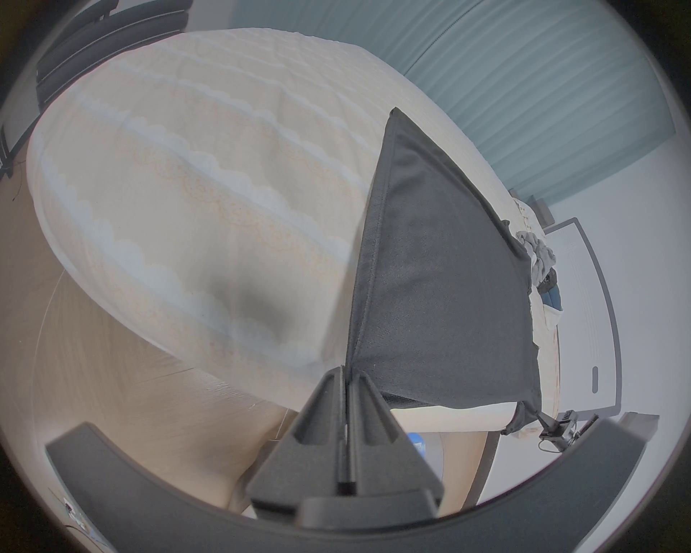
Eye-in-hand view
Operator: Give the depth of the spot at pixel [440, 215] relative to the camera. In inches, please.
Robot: It's 8.0 in away.
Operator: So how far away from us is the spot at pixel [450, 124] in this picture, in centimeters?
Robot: Looks like 66.1 cm.
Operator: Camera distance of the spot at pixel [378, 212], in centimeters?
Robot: It's 15.3 cm away.
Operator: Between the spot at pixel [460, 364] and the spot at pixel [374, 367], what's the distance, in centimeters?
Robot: Roughly 10.3 cm in a straight line.
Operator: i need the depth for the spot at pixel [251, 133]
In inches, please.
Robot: About 4.6 in from the camera.
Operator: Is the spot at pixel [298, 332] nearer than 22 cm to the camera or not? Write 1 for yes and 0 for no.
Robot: 1
